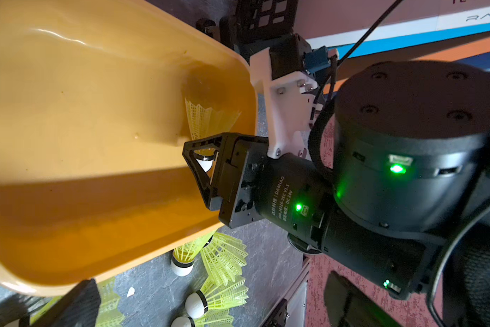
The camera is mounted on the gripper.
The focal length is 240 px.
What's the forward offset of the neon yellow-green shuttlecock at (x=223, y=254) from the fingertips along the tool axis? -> about 6.2 inches
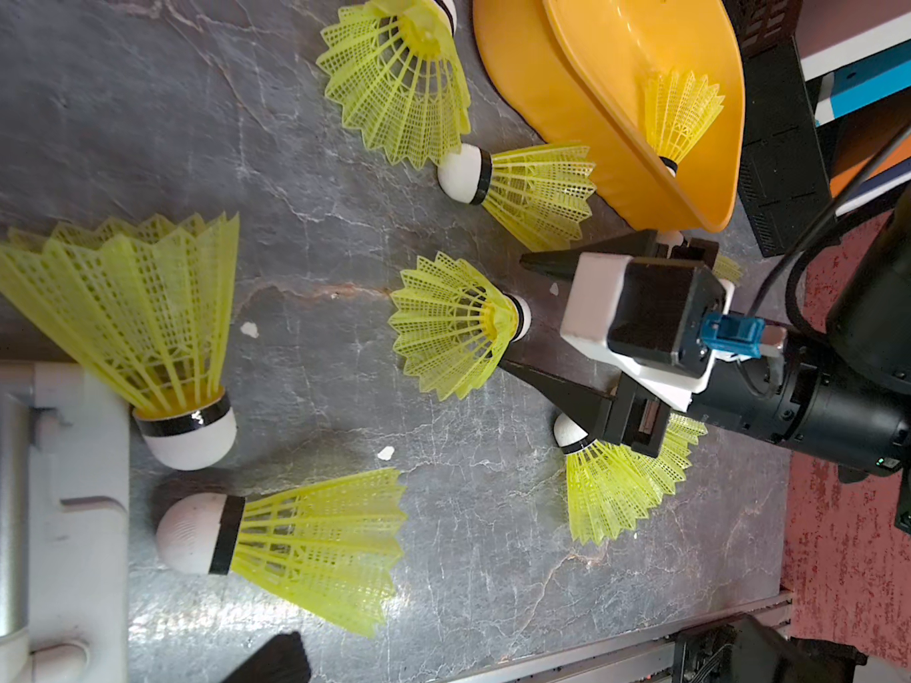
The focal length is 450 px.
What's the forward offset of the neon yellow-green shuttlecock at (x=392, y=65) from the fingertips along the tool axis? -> about 8.0 inches
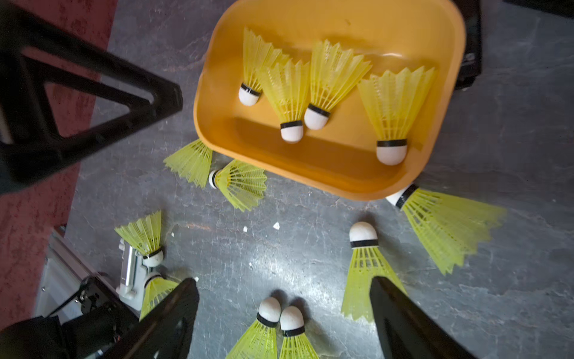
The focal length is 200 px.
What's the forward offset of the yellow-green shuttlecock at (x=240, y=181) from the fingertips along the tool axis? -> about 7.4 inches
